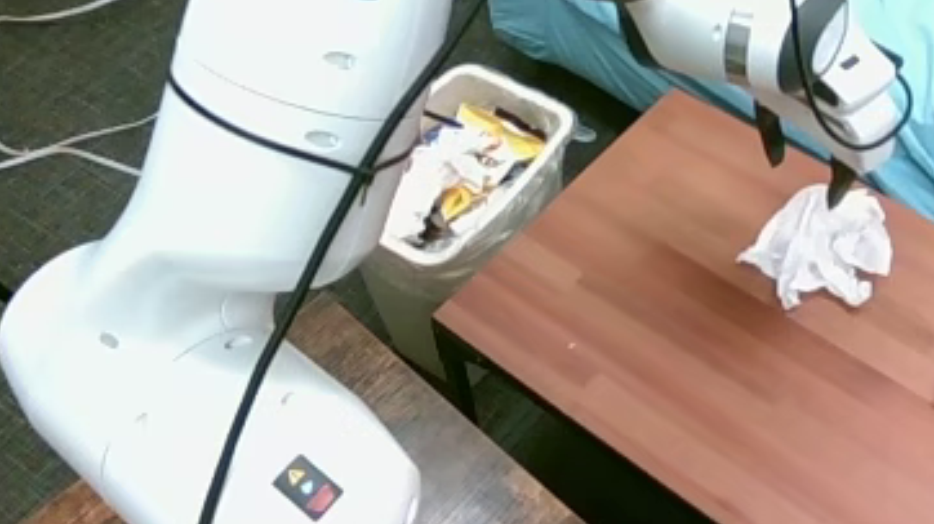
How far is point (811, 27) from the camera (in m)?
0.793
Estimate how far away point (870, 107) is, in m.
0.907
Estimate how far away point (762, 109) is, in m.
1.057
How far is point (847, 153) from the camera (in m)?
0.947
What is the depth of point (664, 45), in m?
0.845
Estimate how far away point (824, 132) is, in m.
0.964
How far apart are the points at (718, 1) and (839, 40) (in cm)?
11.0
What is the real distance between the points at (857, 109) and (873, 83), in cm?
2.7
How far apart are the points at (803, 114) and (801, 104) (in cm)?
1.2
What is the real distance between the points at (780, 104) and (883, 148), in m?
0.119
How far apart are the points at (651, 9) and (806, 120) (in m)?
0.240
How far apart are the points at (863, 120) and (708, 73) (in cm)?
16.1
